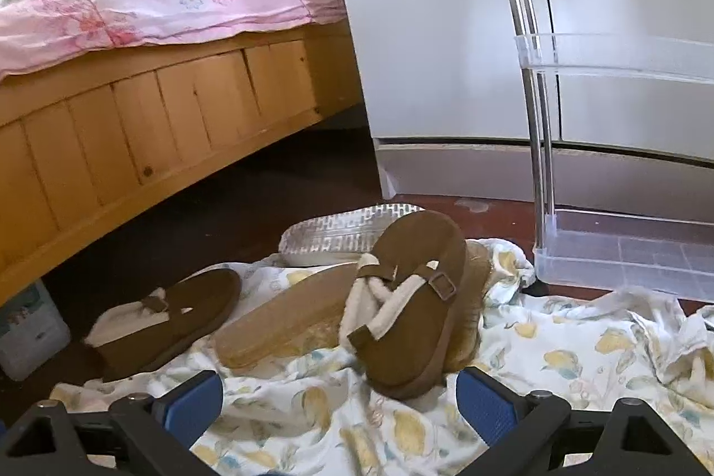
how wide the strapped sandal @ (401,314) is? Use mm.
Looks like 109 mm.
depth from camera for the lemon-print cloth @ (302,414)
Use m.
Looks like 0.361 m.
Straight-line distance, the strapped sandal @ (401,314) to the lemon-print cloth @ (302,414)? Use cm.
Roughly 12.7 cm.
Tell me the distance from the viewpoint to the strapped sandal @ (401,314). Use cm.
The depth is 37.4 cm.
